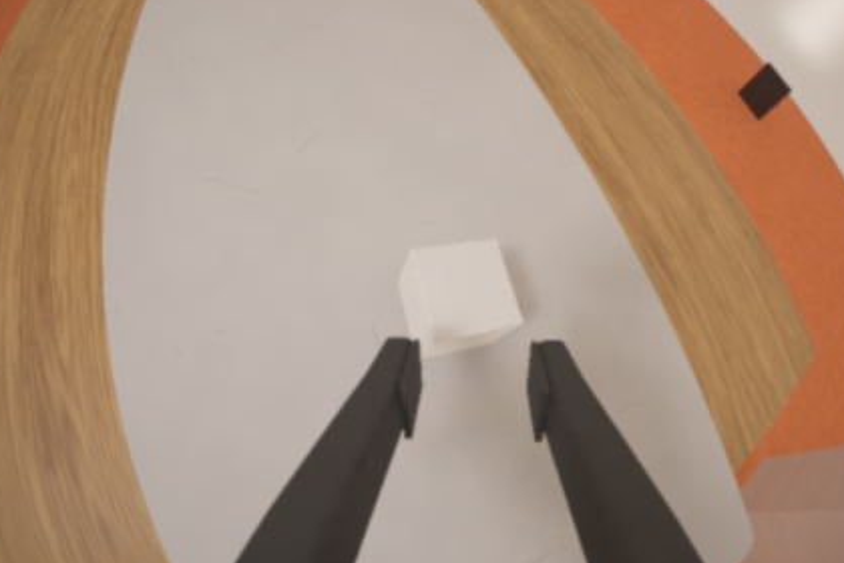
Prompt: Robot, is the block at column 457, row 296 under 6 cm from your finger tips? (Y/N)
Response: Y

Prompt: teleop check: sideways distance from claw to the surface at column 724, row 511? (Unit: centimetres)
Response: 16.1 cm to the right

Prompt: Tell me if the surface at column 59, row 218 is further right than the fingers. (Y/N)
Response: N

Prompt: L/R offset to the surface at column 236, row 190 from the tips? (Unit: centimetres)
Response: 12.7 cm to the left

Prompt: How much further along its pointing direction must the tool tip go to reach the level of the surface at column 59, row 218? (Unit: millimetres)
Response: 31 mm

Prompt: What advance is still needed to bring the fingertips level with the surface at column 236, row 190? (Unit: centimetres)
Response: 7.9 cm

